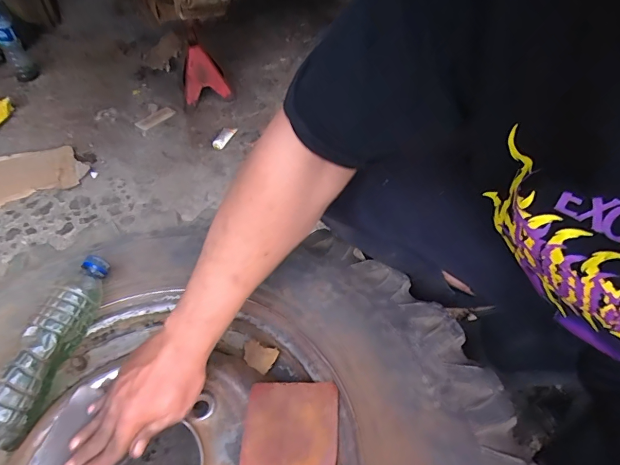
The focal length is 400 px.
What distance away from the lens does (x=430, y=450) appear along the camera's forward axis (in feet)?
1.217

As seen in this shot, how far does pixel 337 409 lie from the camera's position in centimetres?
43.0

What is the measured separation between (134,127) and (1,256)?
510mm

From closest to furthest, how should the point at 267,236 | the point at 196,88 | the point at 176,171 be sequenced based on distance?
the point at 267,236
the point at 176,171
the point at 196,88

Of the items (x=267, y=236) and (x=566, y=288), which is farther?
(x=267, y=236)

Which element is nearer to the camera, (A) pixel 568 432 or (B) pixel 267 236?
(B) pixel 267 236

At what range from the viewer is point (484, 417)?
402 millimetres

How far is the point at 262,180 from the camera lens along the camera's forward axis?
35.1 centimetres

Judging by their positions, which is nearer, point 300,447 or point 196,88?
point 300,447

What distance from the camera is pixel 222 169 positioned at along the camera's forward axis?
1071mm

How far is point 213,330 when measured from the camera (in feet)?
1.329

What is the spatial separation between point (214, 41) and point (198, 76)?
0.147 metres

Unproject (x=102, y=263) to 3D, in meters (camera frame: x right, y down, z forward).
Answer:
(-0.267, 0.040, 0.507)

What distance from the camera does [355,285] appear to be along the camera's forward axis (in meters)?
0.516

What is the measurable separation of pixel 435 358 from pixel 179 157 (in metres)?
0.884

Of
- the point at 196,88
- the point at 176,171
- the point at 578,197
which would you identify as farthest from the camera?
the point at 196,88

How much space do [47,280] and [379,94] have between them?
49.1 centimetres

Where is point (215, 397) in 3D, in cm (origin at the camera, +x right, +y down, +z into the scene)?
(-11.1, 19.4, 46.3)

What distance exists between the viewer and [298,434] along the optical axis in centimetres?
41.8

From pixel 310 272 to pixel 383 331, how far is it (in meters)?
0.126

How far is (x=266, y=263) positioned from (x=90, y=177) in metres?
0.817

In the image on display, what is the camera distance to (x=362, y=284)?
0.518m

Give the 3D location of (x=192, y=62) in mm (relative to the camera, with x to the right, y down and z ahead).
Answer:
(-340, -488, 1163)
